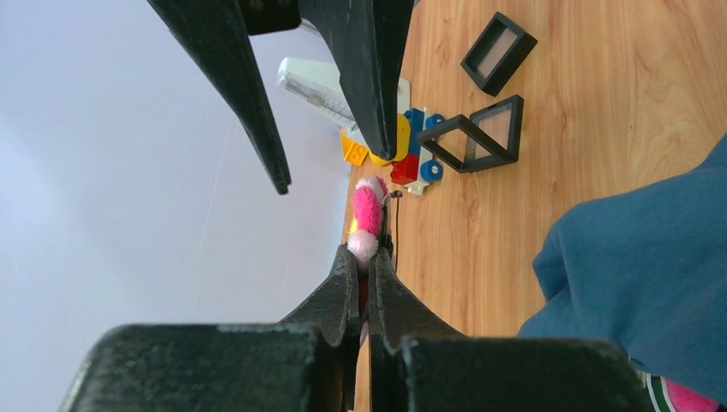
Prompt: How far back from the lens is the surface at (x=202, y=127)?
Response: The surface at (x=202, y=127) sits about 63.5 cm away.

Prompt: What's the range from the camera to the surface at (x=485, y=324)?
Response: Estimated at 35.0 cm.

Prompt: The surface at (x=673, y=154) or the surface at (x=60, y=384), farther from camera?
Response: The farther one is the surface at (x=60, y=384).

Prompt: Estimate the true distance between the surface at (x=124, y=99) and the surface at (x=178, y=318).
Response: About 35.8 cm apart.

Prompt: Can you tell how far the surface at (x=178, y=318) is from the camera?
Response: 56.2 cm.

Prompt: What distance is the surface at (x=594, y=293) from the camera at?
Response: Depth: 16.6 cm.

